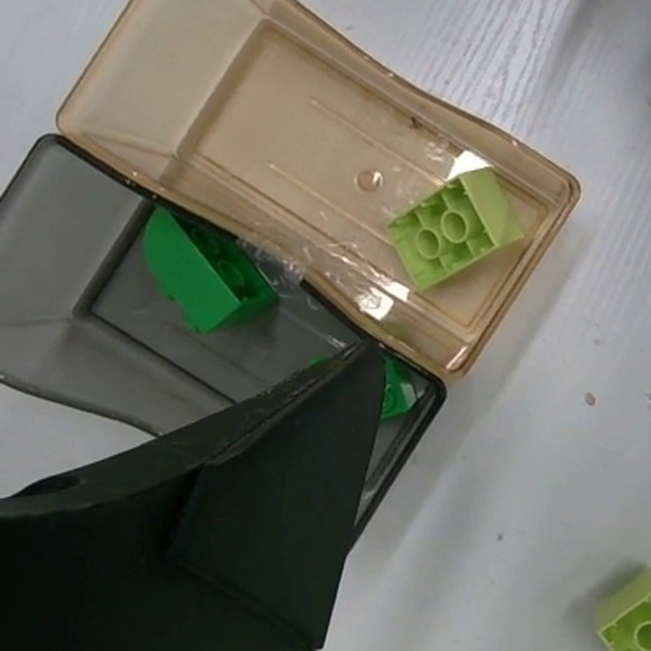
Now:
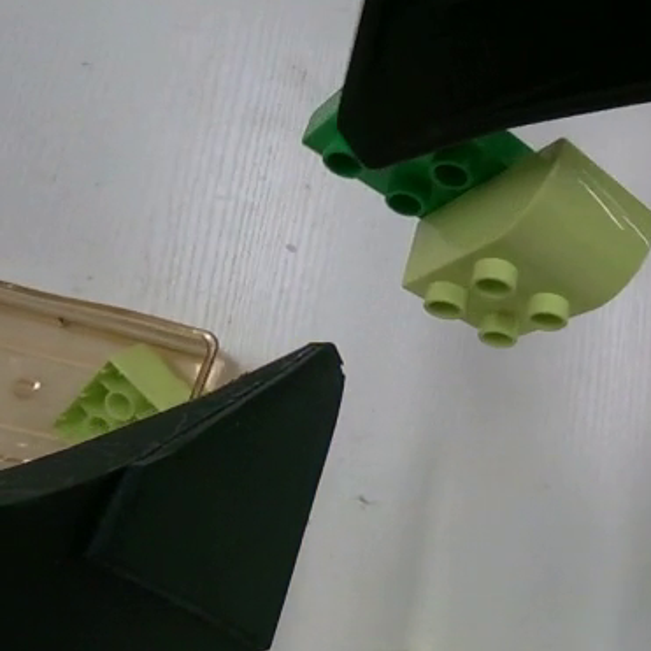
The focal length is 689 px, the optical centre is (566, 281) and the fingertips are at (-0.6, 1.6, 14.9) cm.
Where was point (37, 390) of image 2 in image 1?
[377, 184]
